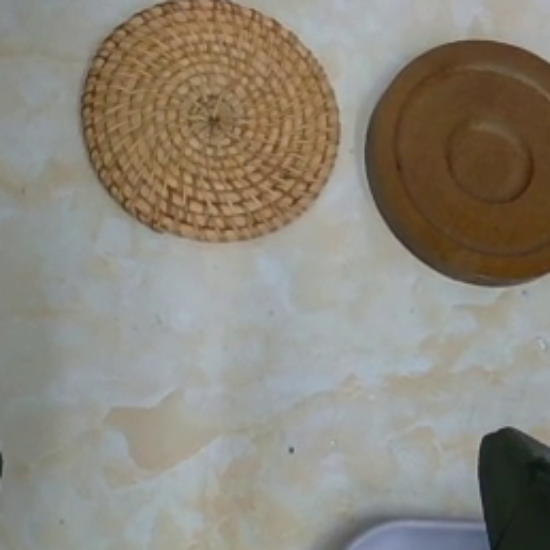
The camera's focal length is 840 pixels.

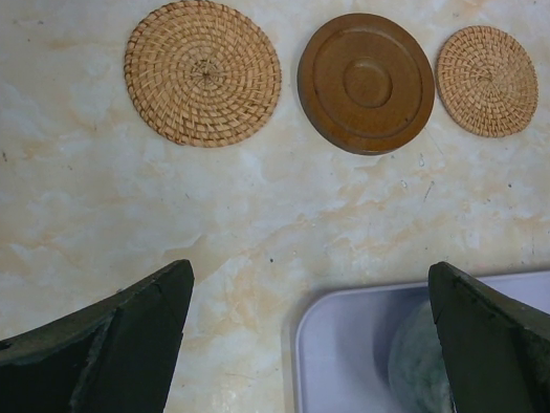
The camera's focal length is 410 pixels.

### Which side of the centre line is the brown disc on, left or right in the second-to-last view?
right

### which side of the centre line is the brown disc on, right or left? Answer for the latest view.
right

